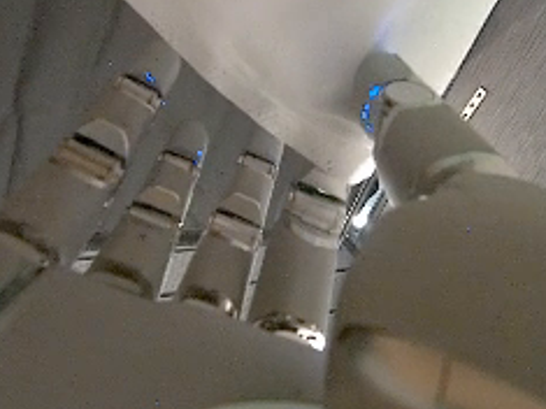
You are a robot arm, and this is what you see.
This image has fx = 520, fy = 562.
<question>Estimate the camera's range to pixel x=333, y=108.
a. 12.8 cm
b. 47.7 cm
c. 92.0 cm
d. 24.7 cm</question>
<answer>a. 12.8 cm</answer>
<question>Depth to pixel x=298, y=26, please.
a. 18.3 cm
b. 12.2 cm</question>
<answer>b. 12.2 cm</answer>
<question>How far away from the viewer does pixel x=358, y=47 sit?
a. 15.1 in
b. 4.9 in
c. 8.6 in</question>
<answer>b. 4.9 in</answer>
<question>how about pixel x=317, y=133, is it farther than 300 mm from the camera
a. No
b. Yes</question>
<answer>a. No</answer>
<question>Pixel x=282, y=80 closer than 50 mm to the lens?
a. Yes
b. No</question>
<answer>b. No</answer>
